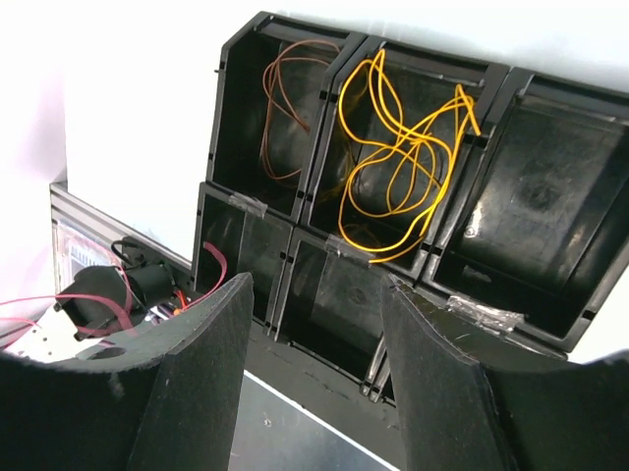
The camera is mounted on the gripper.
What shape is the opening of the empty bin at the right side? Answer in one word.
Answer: Rectangular
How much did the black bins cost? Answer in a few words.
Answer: The photo can't tell.
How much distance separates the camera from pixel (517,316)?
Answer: Estimated at 287 millimeters.
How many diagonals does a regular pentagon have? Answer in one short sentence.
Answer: A regular pentagon has five diagonals.
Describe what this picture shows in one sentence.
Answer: Two dark gripper fingers reach over a set of black plastic bins, two of which hold loose coils of yellow and brown wire.
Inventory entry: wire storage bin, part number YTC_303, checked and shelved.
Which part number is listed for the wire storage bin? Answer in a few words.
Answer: YTC_303
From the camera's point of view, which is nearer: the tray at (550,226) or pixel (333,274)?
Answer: The closer one is the tray at (550,226).
